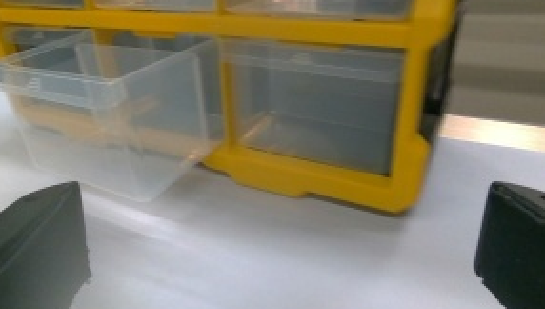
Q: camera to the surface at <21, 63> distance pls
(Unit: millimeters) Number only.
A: 268
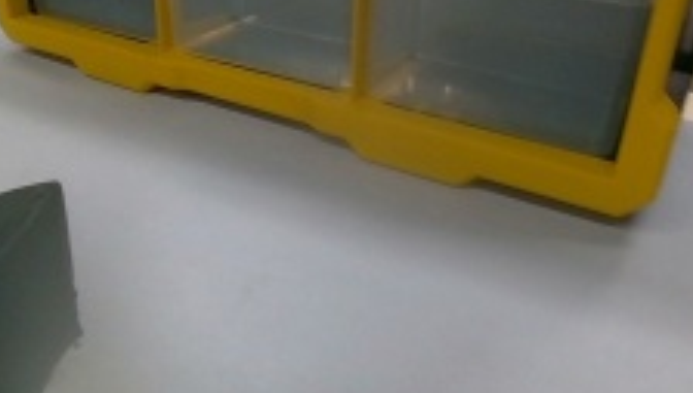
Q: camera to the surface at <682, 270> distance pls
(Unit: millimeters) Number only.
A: 251
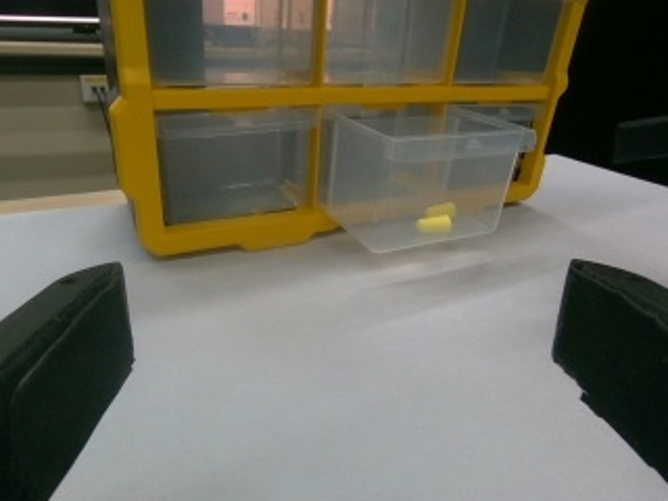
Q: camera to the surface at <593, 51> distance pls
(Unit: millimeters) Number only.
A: 1291
